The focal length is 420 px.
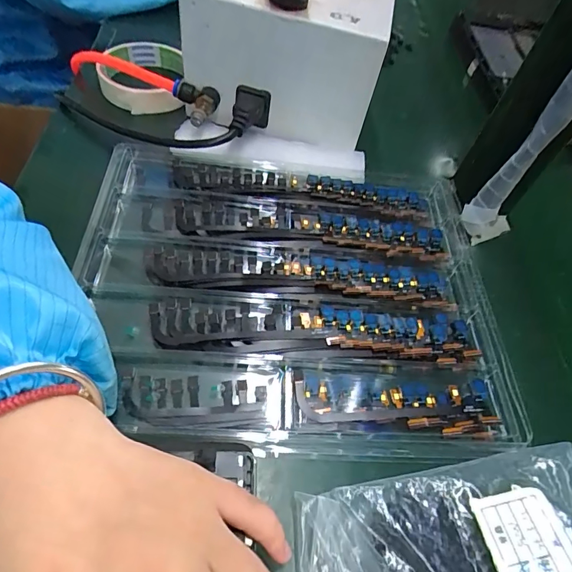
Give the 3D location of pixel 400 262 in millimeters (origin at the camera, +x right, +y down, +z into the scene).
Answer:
(79, -16, 289)

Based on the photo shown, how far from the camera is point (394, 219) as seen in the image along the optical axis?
31.3 centimetres

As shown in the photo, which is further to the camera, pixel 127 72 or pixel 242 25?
pixel 127 72

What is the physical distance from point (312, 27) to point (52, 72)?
0.443 meters

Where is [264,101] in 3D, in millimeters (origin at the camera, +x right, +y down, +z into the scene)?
(-17, -146, 334)

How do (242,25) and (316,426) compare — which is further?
(242,25)

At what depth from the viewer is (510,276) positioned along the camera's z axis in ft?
2.034

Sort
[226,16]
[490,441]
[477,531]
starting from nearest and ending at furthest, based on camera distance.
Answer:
[477,531]
[490,441]
[226,16]

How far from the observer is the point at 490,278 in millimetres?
633

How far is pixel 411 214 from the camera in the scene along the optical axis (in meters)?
0.318

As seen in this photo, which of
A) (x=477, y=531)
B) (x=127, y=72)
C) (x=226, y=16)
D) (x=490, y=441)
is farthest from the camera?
(x=127, y=72)

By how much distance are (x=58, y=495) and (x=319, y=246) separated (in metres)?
0.205

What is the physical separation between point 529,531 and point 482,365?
0.085m

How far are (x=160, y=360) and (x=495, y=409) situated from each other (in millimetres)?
191

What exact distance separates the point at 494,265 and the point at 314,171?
399mm

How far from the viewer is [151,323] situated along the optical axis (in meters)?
0.250

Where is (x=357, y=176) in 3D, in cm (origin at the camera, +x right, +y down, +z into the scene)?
(5.7, -8.8, 33.7)

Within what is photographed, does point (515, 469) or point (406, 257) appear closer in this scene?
point (515, 469)

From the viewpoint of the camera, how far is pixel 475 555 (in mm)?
197

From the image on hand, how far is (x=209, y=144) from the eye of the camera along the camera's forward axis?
1.054 ft

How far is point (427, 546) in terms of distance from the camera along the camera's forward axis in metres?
0.198

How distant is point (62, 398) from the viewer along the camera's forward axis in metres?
0.166

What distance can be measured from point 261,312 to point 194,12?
0.220 metres
